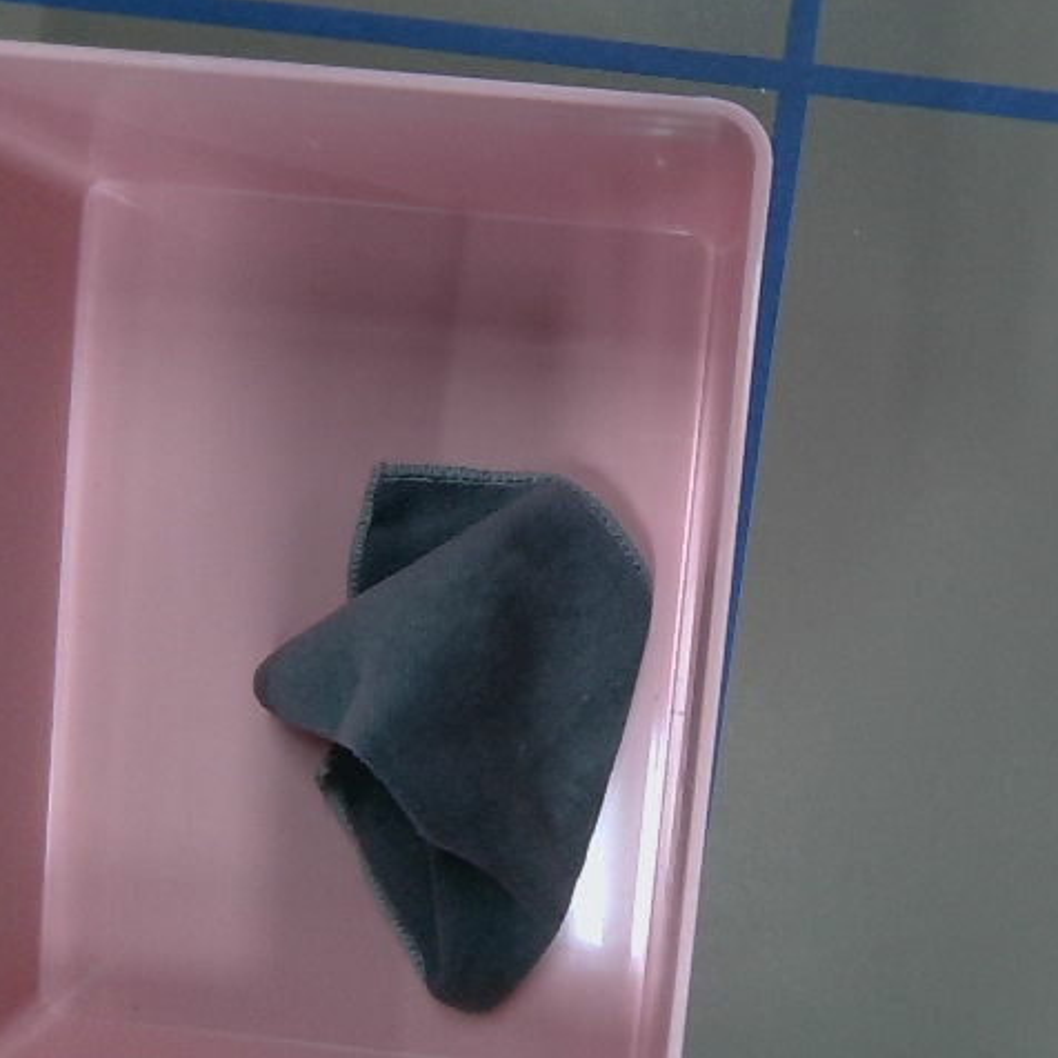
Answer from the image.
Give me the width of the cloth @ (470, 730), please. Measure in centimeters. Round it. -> 12cm
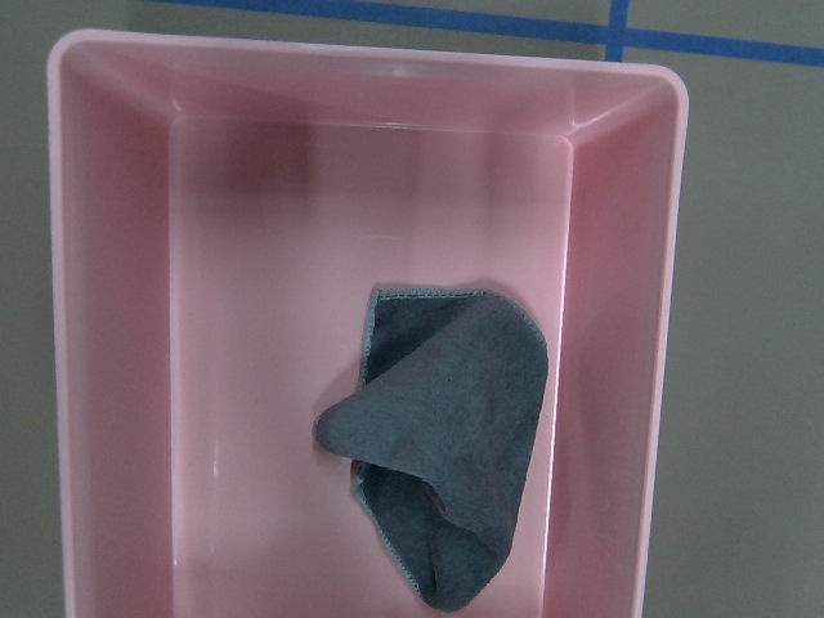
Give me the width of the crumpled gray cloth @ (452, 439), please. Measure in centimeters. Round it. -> 12cm
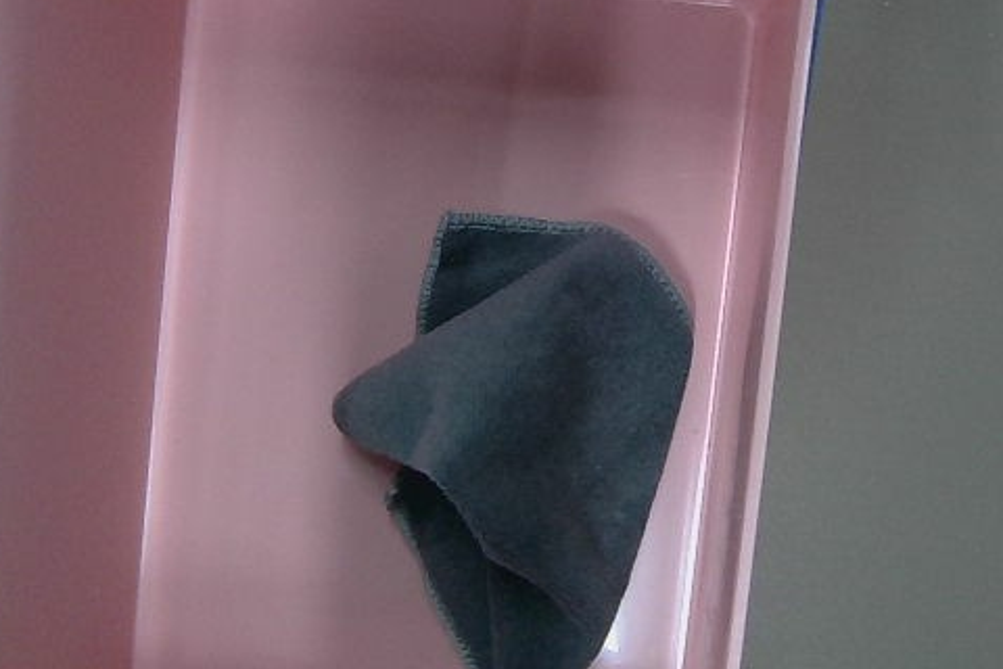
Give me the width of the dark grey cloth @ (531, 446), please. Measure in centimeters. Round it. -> 12cm
